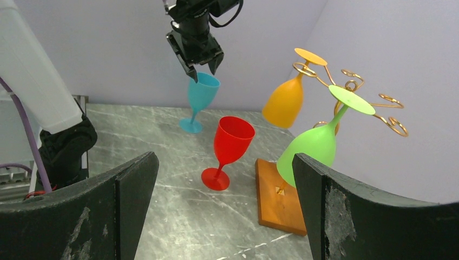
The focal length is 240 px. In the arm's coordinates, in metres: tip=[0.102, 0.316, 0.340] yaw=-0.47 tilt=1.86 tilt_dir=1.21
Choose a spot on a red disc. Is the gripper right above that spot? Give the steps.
Red disc: at (217, 183)
Spot straight below the gripper: below the picture
Error right in the picture ≈ 0.081 m
Error up in the picture ≈ 0.301 m
Picture right, in the arm's axes = (cos(yaw), sin(yaw)) = (cos(-0.47), sin(-0.47)) = (0.892, -0.453)
Picture up, in the arm's axes = (-sin(yaw), cos(yaw)) = (0.453, 0.892)
Move = error right · picture right + error up · picture up = 0.081 · (0.892, -0.453) + 0.301 · (0.453, 0.892) = (0.209, 0.232) m
New position = tip + move = (0.102, 0.316) + (0.209, 0.232) = (0.311, 0.548) m
Distance to move = √(0.209² + 0.232²) = 0.312 m
Lined up (within 0.02 m)? 0.312 ≥ 0.02, so no
